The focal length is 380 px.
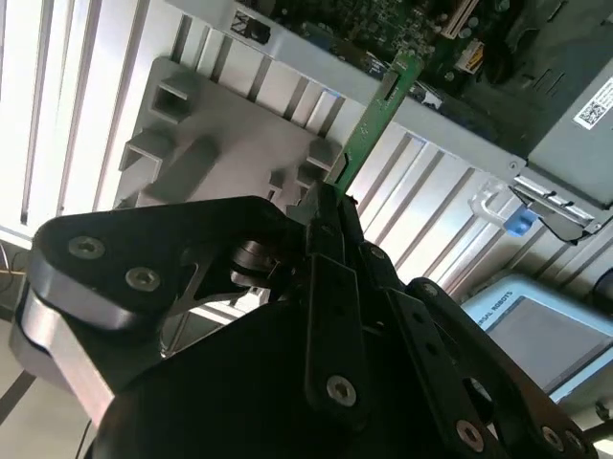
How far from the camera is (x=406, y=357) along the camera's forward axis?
0.273 feet

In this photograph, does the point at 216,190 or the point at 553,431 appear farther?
the point at 216,190

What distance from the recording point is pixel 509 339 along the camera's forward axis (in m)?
0.480

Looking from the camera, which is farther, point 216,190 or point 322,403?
point 216,190

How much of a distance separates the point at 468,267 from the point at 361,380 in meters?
0.440

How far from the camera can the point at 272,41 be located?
196mm

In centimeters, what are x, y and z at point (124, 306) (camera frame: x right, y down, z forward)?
(-3.3, 1.4, 6.8)

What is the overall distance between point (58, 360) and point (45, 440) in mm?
1808

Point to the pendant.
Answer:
(541, 337)

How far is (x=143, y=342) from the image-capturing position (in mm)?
73

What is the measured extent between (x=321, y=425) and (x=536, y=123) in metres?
0.236

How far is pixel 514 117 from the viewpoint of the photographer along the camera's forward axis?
9.93 inches

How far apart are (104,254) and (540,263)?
0.502 metres

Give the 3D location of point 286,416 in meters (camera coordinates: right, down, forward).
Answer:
(-0.003, 0.033, 0.065)

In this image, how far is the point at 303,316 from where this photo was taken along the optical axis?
0.086 m

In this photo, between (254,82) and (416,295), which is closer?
(416,295)

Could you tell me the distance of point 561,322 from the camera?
0.465m

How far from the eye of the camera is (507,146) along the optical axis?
24.5 centimetres
